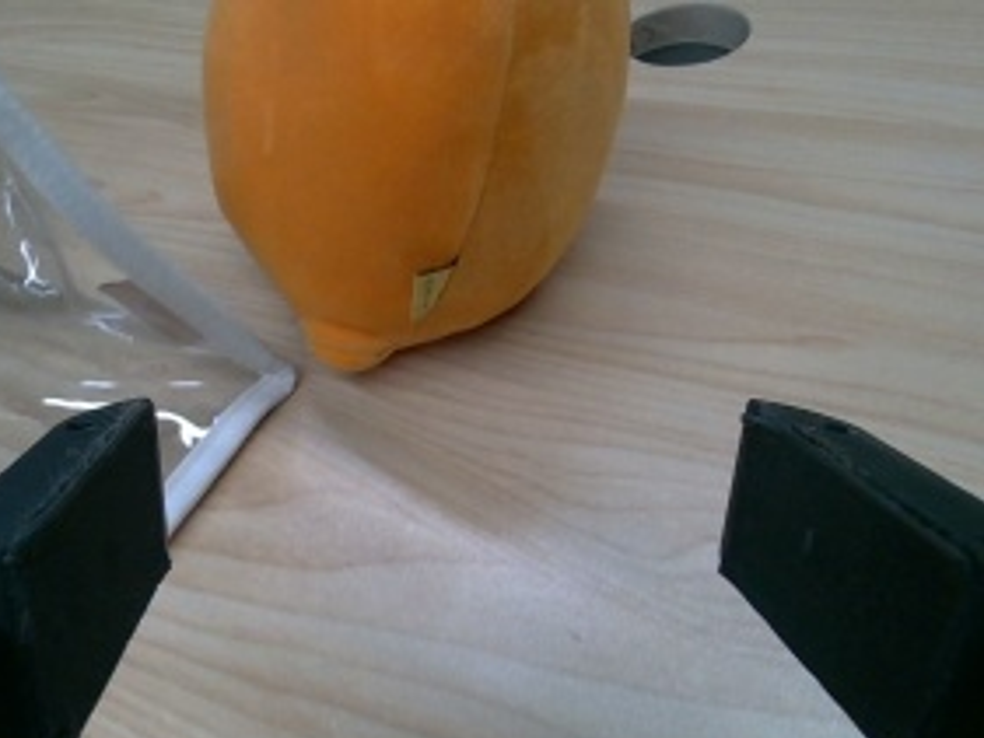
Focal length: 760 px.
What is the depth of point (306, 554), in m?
0.20
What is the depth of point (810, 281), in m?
0.22
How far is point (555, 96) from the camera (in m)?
0.16
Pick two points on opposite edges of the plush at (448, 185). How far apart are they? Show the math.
True size ≈ 9.8 cm
Opposite edges: (215, 185), (597, 185)
Apparent size = 597 - 215 = 382 px
